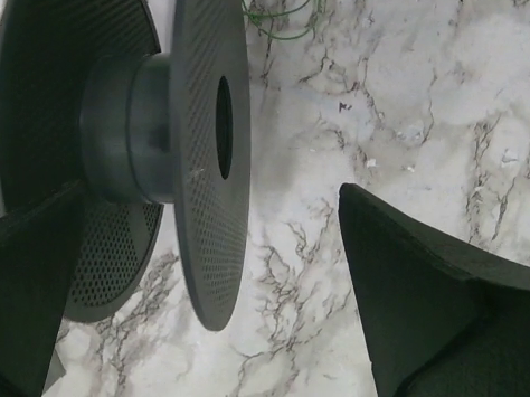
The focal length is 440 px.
fingertip-to-marble distance:
22.6cm
